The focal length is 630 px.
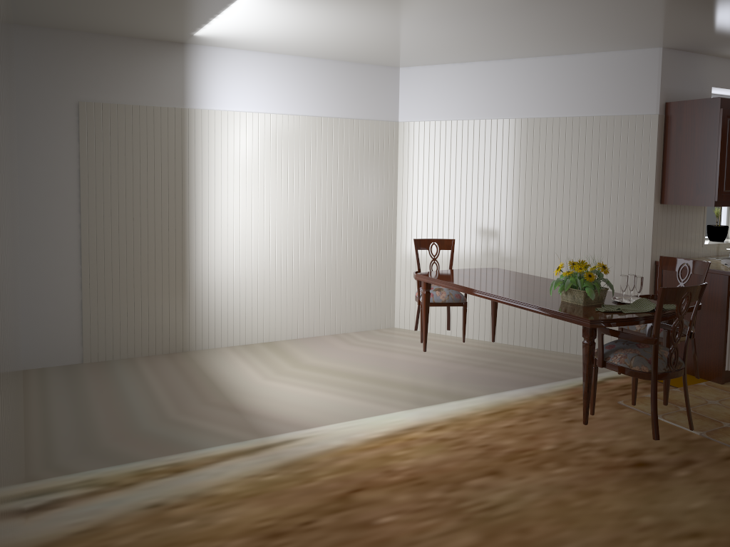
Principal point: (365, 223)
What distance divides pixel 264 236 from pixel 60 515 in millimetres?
2945

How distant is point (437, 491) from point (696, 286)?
1569 millimetres

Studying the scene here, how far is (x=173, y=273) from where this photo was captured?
5001 mm

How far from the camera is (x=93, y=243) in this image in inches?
185

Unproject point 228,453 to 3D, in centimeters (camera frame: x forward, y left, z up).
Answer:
(326, 71, -119)

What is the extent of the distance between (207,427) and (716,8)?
150 inches

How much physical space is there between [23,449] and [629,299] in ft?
9.97

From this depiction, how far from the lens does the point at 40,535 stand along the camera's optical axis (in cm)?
250

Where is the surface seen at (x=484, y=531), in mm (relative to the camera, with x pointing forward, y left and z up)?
(2576, -488, -1262)

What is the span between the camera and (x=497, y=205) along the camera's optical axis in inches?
215

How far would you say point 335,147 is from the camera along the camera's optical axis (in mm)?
5591

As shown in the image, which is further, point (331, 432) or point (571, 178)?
point (571, 178)

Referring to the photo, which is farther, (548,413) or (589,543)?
(548,413)

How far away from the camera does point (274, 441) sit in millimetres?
3414

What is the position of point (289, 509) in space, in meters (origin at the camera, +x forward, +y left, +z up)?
(2.72, 0.32, -1.24)

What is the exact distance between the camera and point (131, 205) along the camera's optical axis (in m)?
4.81

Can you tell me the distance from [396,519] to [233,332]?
2913 mm

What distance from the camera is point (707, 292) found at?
179 inches

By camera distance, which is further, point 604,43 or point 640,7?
point 604,43

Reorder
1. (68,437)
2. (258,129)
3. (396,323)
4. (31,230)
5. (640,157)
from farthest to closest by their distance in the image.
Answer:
(396,323)
(258,129)
(640,157)
(31,230)
(68,437)

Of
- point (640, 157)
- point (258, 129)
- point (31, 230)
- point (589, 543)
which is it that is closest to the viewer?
point (589, 543)

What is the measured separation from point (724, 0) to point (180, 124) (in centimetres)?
377

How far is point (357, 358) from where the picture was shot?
498 centimetres
